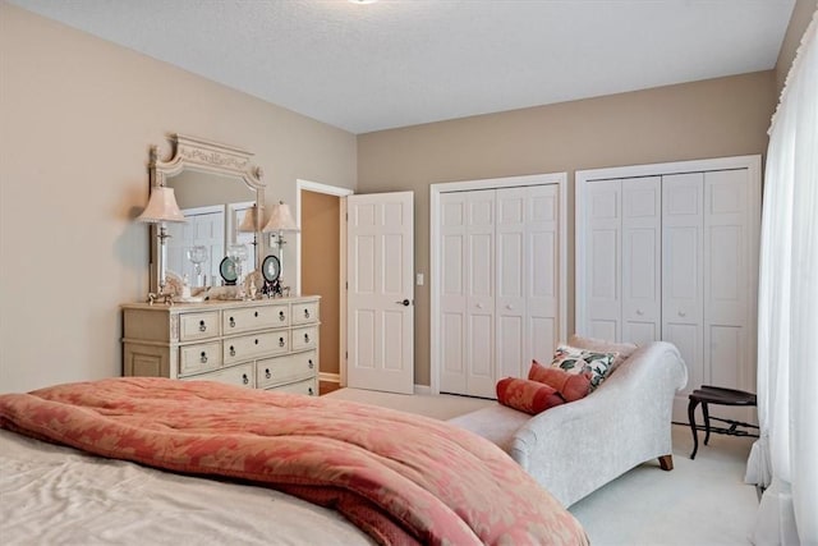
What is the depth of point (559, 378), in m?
2.982
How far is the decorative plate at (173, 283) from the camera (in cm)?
374.9
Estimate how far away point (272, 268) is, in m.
4.570
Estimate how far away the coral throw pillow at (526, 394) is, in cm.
302.2
